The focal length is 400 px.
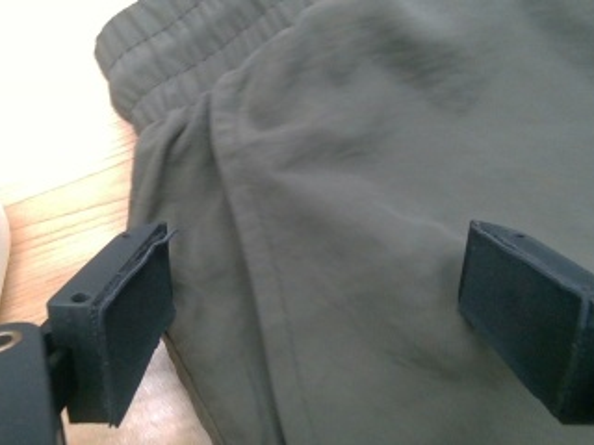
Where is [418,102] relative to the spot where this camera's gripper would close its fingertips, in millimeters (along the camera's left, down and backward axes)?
(-34, -44, -10)

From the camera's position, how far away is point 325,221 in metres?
0.101

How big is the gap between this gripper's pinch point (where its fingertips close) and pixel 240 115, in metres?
0.045

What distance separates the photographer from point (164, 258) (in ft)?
0.294

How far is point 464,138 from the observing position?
4.70 inches

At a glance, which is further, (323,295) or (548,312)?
(323,295)

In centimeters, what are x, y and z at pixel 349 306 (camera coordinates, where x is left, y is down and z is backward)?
(-1.2, 2.0, -9.6)

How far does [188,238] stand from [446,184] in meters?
0.071

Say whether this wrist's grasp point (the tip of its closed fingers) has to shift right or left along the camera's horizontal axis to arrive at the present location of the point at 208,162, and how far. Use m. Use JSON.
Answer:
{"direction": "left", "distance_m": 0.029}

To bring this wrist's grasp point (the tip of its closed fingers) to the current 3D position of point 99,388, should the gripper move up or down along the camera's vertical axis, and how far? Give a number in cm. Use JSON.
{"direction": "down", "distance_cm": 1.9}

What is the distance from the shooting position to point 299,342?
9.3 cm

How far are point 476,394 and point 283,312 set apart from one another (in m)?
0.046

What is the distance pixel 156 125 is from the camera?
0.127 metres

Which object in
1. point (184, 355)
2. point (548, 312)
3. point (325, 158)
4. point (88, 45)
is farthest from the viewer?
point (88, 45)

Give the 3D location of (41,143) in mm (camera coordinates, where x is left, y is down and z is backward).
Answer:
(98, -30, -149)

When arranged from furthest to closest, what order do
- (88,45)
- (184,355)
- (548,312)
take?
(88,45)
(184,355)
(548,312)

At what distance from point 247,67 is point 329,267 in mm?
74

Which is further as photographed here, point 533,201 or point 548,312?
point 533,201

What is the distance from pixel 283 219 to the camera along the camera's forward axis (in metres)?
0.103

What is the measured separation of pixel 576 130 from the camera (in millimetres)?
121

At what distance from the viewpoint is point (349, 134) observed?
0.384 ft

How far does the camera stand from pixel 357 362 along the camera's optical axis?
9.2cm

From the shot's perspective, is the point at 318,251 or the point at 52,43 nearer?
the point at 318,251

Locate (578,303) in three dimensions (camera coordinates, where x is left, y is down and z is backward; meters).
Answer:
(-0.044, 0.013, -0.065)

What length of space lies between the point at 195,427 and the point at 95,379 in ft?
0.139

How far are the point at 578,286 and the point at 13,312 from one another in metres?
0.141

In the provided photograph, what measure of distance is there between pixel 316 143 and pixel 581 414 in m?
0.082
